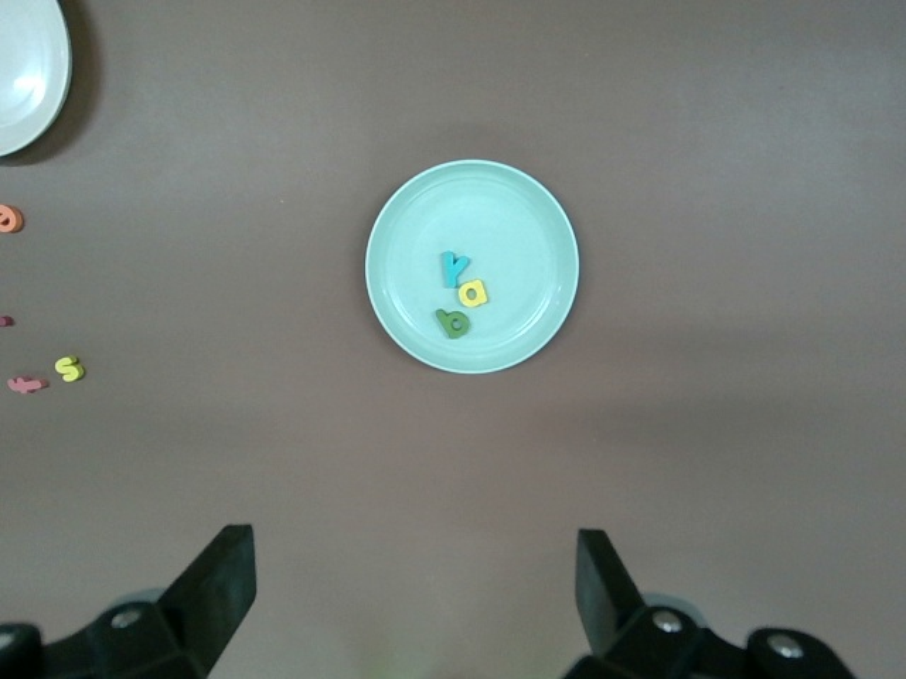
What's the horizontal offset of the green plate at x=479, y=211 from the tool tip in this view, in cm? Count right as positive. 3.6
In the approach direction, what's the distance between the fingertips and the green plate, in cm? 37.0
